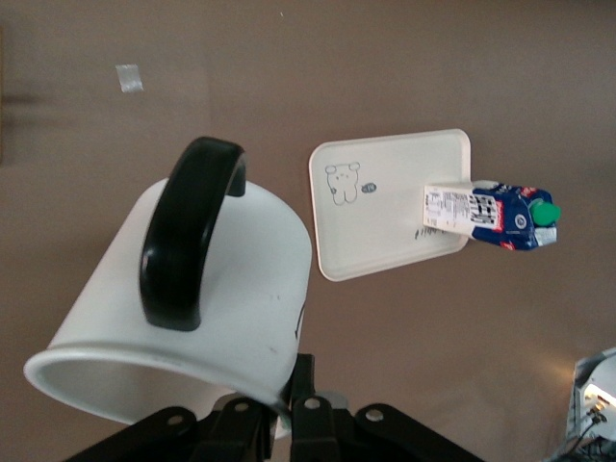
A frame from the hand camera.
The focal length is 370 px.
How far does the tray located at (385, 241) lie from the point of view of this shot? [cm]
About 63.3 cm from the camera.
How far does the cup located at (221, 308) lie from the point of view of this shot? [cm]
About 11.7 cm from the camera.
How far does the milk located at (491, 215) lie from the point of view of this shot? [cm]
About 53.1 cm from the camera.
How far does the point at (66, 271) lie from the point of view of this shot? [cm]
About 46.7 cm from the camera.
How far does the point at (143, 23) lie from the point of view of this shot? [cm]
About 44.6 cm from the camera.
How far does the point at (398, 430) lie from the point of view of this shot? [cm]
About 10.1 cm from the camera.
